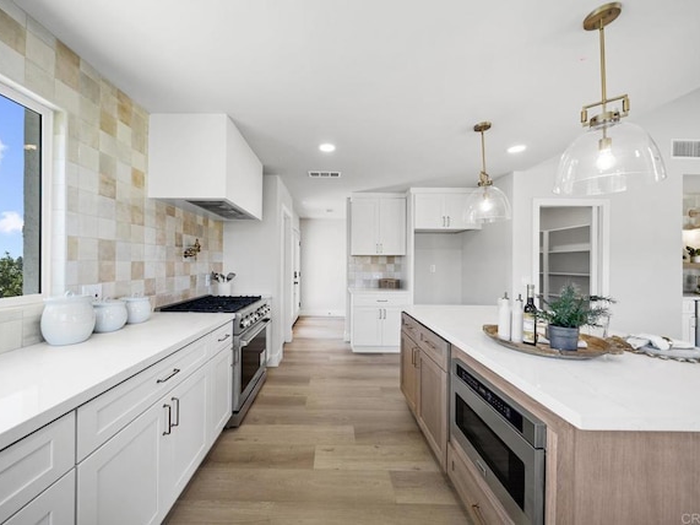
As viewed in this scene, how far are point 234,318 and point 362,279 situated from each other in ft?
9.93

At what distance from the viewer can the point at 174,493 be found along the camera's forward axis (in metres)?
1.39

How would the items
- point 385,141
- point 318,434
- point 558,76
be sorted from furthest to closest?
1. point 385,141
2. point 318,434
3. point 558,76

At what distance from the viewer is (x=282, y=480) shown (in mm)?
1747

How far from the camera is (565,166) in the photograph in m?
1.43

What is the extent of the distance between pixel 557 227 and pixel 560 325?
412cm

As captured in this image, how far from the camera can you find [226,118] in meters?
2.19

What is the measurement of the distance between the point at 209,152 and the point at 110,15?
0.95m

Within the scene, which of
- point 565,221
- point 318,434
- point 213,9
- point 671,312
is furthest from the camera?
point 565,221

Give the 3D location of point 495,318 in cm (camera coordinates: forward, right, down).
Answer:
(219, 105, 41)

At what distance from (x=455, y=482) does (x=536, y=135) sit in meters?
2.76

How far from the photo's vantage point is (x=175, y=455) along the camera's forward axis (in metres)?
1.41

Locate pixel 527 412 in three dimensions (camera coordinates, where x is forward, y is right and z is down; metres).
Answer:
(1.03, 0.60, 0.51)

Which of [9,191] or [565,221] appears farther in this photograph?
[565,221]

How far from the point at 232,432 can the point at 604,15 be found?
3.24 metres

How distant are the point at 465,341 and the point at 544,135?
2229 mm

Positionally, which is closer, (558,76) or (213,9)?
(213,9)

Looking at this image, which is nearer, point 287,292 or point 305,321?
point 287,292

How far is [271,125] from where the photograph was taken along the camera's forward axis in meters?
2.38

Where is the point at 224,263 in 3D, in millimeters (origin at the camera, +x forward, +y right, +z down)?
(3545, -1553, 6)

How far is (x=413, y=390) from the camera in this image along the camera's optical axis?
234 cm

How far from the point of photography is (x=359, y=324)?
432 centimetres

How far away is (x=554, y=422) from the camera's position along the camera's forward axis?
0.92 meters
